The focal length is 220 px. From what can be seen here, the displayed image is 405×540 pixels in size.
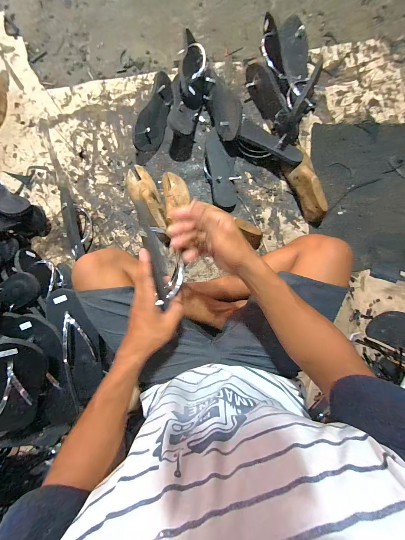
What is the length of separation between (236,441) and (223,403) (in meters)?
0.08

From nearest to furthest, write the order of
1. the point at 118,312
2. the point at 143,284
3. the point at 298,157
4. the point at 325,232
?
the point at 143,284, the point at 118,312, the point at 298,157, the point at 325,232

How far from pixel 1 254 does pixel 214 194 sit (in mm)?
572

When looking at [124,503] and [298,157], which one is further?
[298,157]

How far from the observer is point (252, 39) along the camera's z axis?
67.3 cm

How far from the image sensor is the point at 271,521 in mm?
159

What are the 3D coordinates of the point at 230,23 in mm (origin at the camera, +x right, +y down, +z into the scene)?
(85, -754, 682)

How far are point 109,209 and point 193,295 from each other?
0.38 m

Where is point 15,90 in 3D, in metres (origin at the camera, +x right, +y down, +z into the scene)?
(-0.578, -0.553, 0.687)

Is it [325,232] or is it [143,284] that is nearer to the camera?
[143,284]

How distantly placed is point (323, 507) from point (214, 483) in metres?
0.08

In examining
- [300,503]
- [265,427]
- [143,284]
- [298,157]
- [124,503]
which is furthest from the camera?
[298,157]

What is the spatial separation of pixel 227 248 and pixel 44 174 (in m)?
0.69

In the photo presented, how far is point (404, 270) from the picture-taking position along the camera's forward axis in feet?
2.10

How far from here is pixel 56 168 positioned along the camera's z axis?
0.68 meters

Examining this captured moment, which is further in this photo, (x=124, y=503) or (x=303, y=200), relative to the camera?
(x=303, y=200)

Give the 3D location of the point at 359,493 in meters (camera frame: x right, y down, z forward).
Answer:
(0.118, 0.168, 0.167)

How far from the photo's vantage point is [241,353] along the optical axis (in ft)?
1.57

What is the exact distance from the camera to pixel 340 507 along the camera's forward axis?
0.526 feet

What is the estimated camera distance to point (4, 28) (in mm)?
696

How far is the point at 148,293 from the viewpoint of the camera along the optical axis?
363mm

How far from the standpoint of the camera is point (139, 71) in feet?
2.24

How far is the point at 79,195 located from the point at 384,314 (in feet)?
3.19
